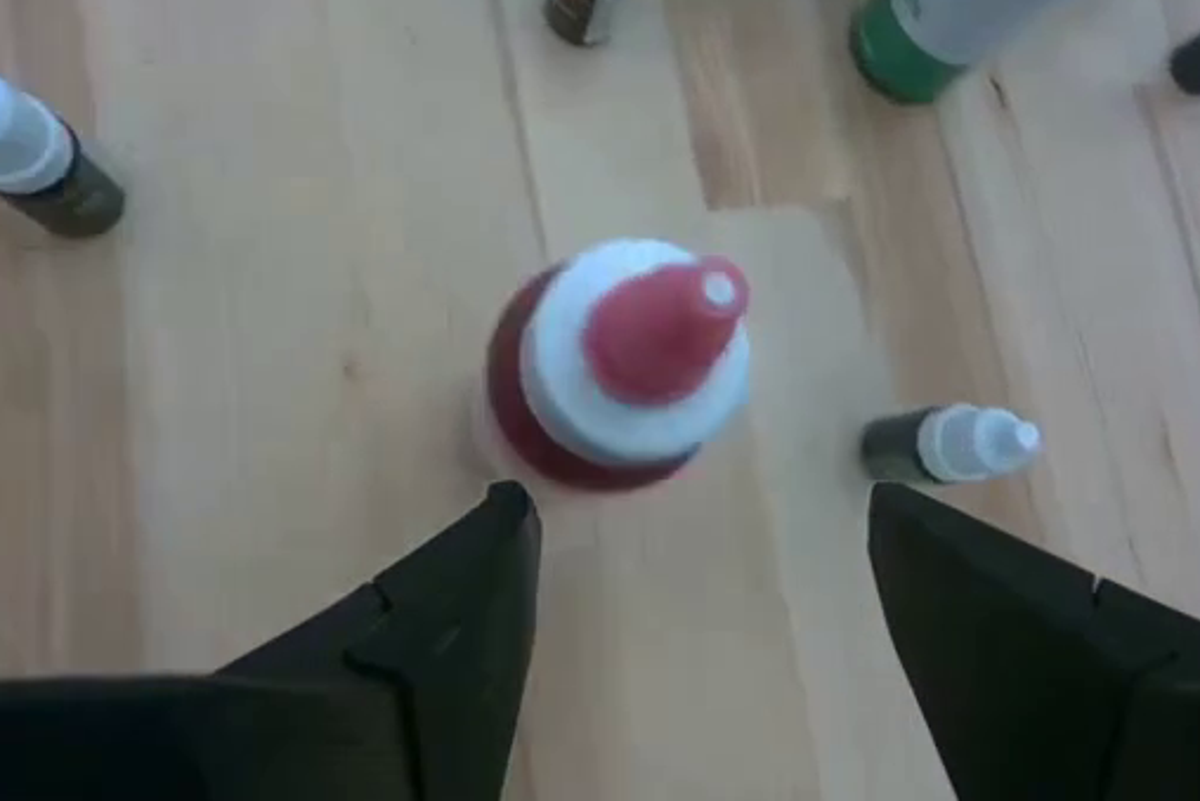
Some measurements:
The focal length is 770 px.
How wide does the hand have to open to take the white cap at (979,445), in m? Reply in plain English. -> The white cap at (979,445) is approximately 0.015m in width.
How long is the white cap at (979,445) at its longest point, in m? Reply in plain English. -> Based on the photo, the length of the white cap at (979,445) is estimated at 0.026m.
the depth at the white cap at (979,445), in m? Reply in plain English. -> Looking through the camera, the white cap at (979,445) is about 0.164m away.
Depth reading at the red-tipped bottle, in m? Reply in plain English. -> The red-tipped bottle appears at a camera distance of 0.083m.
